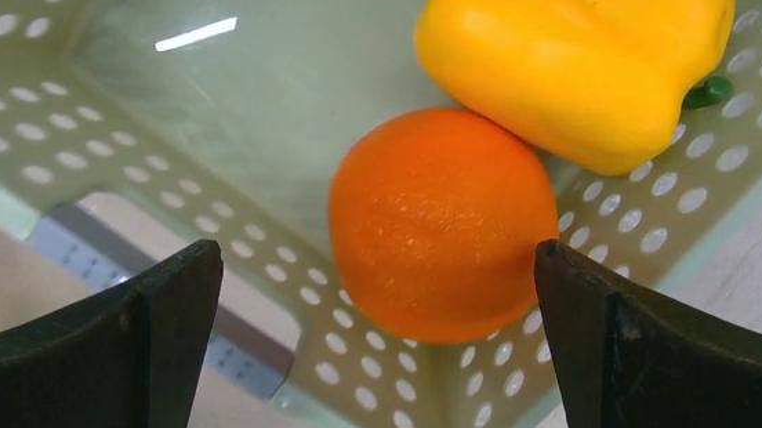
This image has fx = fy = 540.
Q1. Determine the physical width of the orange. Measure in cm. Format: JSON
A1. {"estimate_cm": 6.8}

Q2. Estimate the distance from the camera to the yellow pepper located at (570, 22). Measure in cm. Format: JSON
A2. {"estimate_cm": 13.9}

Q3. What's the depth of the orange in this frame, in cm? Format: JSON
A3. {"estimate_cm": 15.3}

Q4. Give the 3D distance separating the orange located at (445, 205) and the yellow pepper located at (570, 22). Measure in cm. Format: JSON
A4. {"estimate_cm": 5.8}

